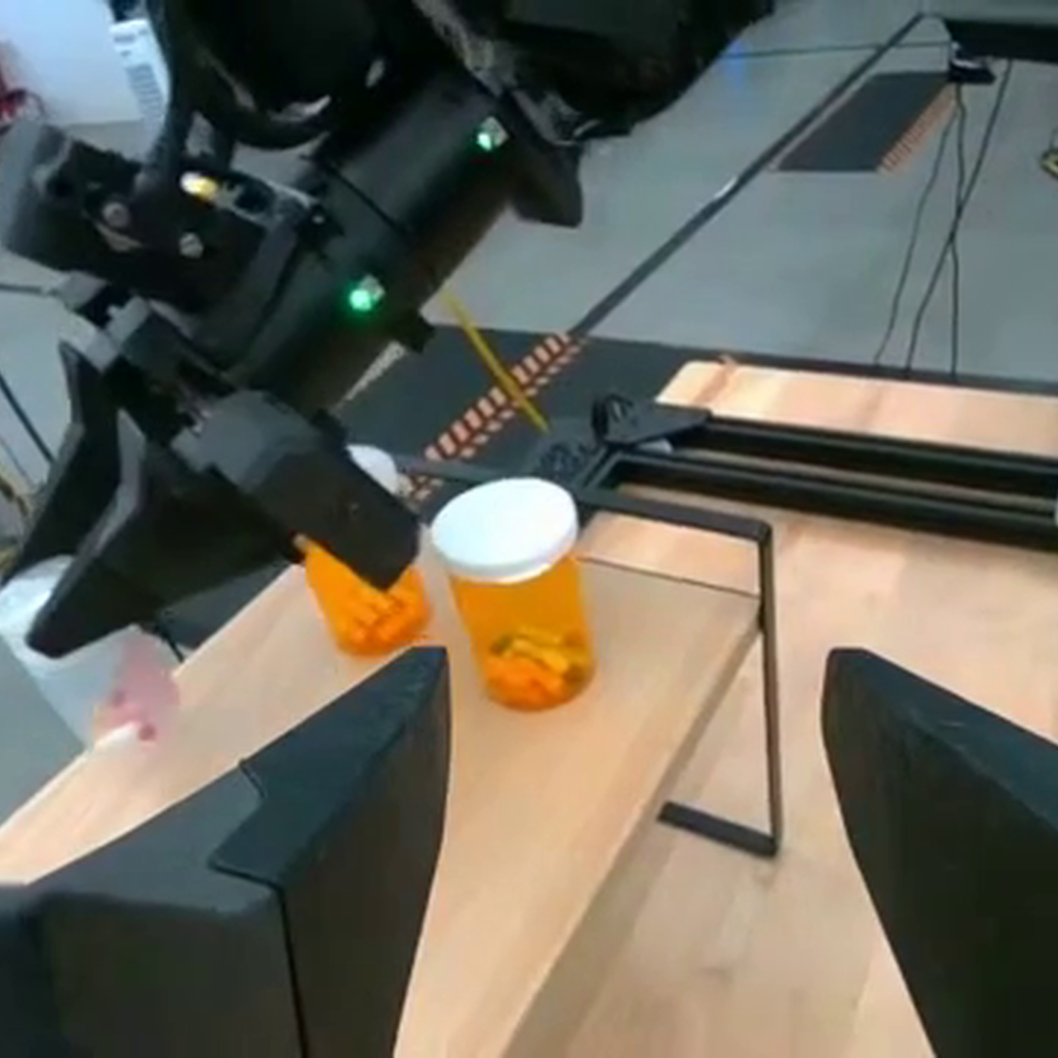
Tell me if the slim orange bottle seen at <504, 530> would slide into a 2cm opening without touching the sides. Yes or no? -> no
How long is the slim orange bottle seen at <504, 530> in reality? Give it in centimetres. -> 7.6
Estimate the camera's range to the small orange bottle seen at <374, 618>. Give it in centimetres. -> 34.7
